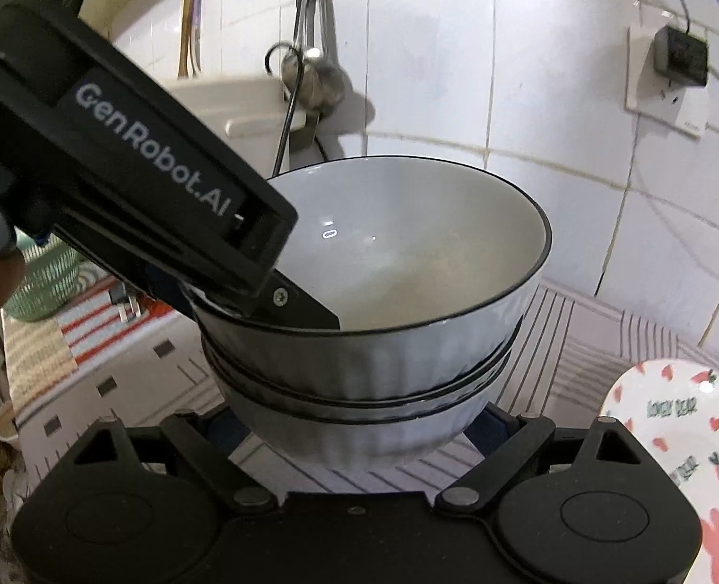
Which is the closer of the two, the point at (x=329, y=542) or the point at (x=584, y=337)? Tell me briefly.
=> That's the point at (x=329, y=542).
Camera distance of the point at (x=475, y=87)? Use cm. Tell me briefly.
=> Around 31.0 cm.
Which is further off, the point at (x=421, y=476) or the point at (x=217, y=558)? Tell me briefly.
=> The point at (x=421, y=476) is the farther one.
